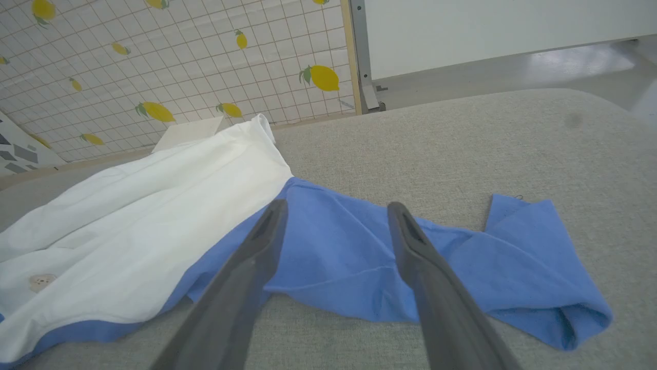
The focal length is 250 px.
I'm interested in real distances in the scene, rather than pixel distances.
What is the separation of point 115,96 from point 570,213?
1.088 meters

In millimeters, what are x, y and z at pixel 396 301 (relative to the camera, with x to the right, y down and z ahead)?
(44, 77, 165)

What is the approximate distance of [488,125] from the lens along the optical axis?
0.937 ft

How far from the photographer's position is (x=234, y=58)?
27.19 inches

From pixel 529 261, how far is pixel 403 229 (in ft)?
0.375

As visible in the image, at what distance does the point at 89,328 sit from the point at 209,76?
28.15 inches

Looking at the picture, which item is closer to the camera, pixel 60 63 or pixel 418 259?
pixel 418 259

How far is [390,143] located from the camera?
292mm

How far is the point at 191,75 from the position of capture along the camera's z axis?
72.7 centimetres

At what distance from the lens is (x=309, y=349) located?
0.166 metres

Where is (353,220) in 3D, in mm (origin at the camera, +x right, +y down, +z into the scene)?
(20, 29, 206)

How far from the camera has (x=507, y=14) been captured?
0.749m

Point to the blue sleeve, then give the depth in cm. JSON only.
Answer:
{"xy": [513, 257], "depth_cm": 15.6}

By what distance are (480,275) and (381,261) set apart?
63mm

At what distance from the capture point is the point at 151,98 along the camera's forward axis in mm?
782

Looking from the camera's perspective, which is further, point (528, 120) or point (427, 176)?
point (528, 120)

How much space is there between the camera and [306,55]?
68.4 centimetres

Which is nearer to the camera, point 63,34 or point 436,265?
point 436,265
